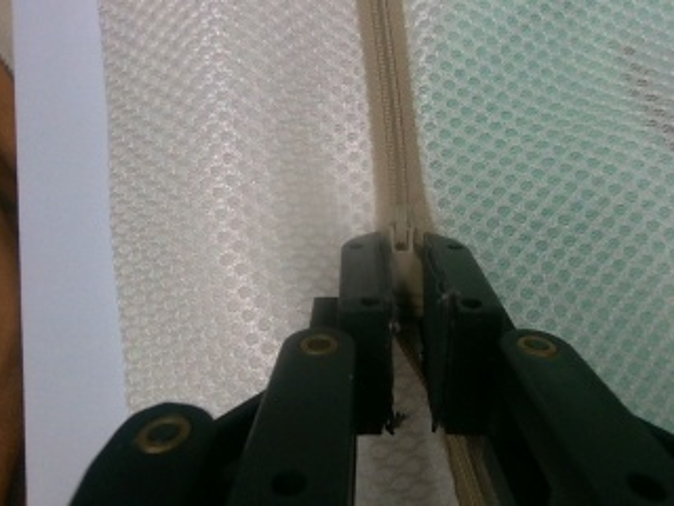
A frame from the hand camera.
distance camera the zipper near column 388, row 104
Answer:
10.7 centimetres
What's the distance from my viewpoint to the point at column 81, row 83?
Answer:
13.6 centimetres
depth of the point at column 150, row 100
Answer:
13.2 centimetres
How far does the camera sit from the point at column 108, row 100?
Answer:
13.4 centimetres
